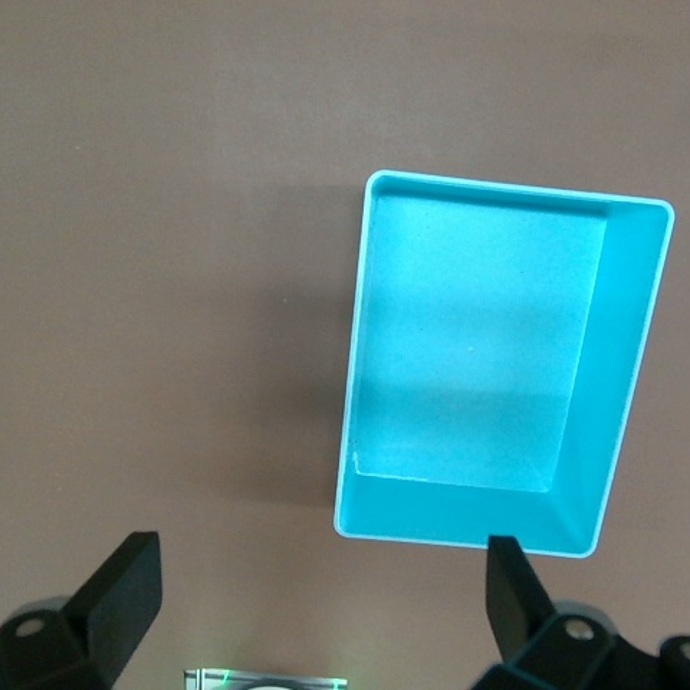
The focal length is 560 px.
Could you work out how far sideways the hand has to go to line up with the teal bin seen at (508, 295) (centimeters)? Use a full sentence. The left/right displacement of the teal bin seen at (508, 295) relative to the tool tip is 15cm right.
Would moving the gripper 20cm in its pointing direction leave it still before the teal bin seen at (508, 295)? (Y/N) Y
